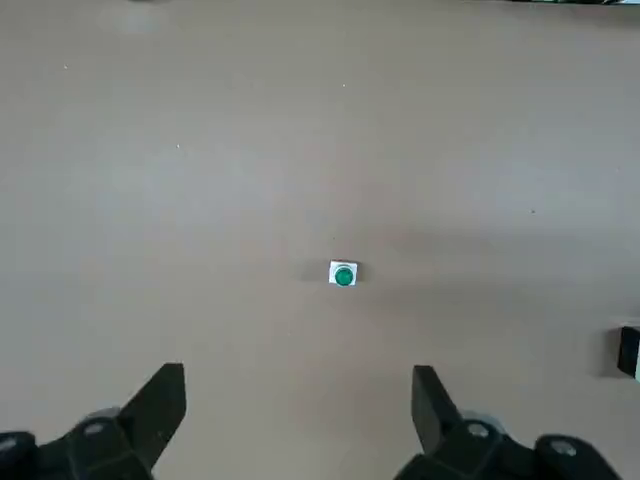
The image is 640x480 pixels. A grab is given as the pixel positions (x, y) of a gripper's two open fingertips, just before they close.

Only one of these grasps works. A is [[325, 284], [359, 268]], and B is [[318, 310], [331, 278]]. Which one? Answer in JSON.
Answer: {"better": "A", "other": "finger_hits_object"}

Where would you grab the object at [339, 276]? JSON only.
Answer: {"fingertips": [[341, 288], [346, 257]]}

